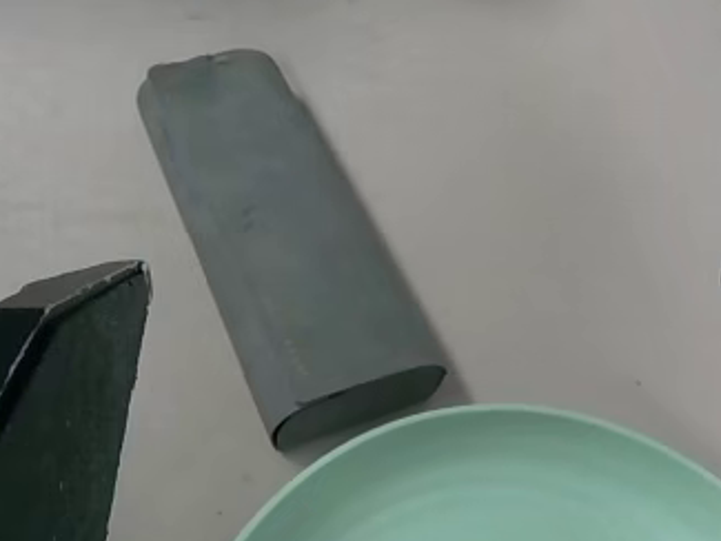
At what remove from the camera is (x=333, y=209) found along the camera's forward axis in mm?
282

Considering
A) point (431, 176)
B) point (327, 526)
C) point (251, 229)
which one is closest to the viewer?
point (327, 526)

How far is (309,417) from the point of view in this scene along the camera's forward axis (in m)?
0.24

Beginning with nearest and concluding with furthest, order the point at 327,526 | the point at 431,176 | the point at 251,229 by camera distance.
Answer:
the point at 327,526 → the point at 251,229 → the point at 431,176

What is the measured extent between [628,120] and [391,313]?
15.3 centimetres

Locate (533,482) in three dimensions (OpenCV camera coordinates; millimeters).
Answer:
(48, 59, 251)

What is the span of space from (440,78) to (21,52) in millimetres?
166

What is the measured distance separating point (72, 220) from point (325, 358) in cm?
10.4

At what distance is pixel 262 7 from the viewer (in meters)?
0.36

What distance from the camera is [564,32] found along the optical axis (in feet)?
1.24

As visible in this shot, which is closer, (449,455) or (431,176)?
(449,455)

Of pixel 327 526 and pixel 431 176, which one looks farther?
pixel 431 176

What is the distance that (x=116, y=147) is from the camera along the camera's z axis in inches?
12.18

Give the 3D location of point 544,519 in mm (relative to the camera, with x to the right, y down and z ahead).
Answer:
(50, 67, 244)

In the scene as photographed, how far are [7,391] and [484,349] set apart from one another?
22.1 cm

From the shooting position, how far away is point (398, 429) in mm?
230

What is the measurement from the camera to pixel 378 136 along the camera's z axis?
327mm

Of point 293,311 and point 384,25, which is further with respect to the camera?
point 384,25

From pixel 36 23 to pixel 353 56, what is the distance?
0.421ft

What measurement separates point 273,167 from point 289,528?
0.385 feet

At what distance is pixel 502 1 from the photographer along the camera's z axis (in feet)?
1.26

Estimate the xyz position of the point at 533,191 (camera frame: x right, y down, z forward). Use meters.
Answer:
(0.063, -0.029, 0.321)

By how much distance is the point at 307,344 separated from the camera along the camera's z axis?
0.821 feet
